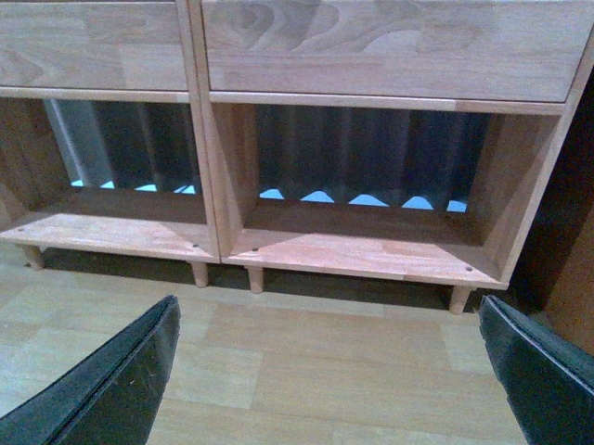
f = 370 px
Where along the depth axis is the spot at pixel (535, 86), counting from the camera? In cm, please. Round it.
It's roughly 53 cm from the lens.
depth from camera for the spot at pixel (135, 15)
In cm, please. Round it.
55 cm, roughly.
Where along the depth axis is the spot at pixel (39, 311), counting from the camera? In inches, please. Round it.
32 in, roughly.
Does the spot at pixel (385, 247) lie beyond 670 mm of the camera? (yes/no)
yes
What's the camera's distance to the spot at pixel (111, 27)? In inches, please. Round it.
22 in.
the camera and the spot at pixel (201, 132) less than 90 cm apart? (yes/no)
yes
